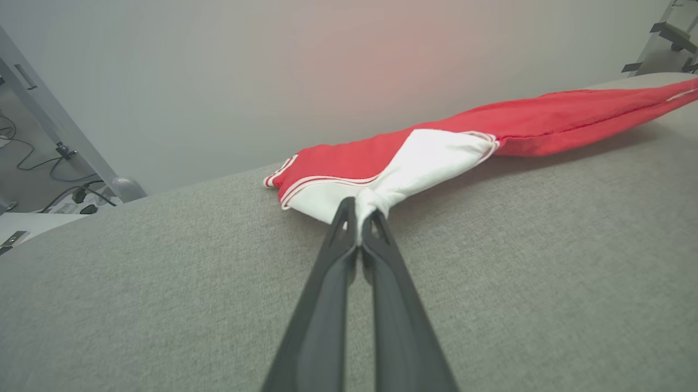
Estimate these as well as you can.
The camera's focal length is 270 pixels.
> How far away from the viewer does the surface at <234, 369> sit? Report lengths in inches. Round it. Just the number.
5
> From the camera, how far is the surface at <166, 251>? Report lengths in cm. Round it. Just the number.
19
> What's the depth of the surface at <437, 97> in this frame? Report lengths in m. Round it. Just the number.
0.51
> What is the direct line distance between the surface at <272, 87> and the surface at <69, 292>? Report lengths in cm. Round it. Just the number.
34
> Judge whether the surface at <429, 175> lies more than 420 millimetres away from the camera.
No
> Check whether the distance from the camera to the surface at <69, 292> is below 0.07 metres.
No
